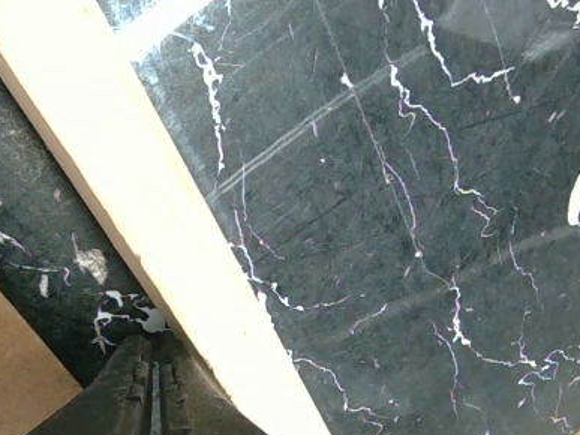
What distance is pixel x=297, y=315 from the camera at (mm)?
about 170 millimetres
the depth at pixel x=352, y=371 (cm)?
about 19.2 centimetres
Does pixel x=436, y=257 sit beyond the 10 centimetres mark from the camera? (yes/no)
yes
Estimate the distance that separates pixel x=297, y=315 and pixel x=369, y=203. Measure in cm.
about 3.4 centimetres
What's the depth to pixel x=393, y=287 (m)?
about 0.188 metres
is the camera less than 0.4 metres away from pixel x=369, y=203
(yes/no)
yes
